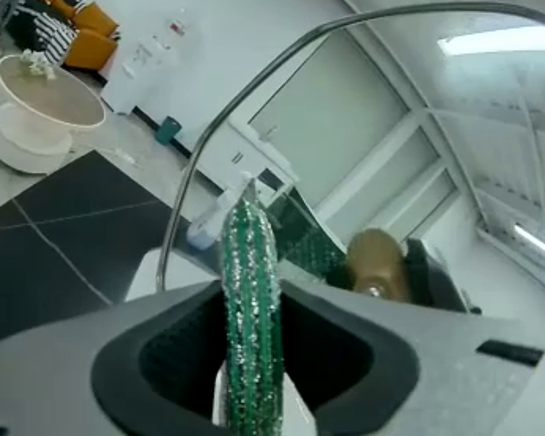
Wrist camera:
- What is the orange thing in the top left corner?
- It looks like an orange chair or sofa.
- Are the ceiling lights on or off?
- The ceiling lights are on.
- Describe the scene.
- A gripper holds a glittery green item upright in front of the camera, with a curved metal tube arching above it. Behind is a bright room with white walls, a white cabinet, a round table and an orange seat, all seen at a tilt.
- In terms of distance from the camera, does the spot at pixel <441, 18> exceed the flat green glittery scrub cloth located at <254, 343>?
- Yes.
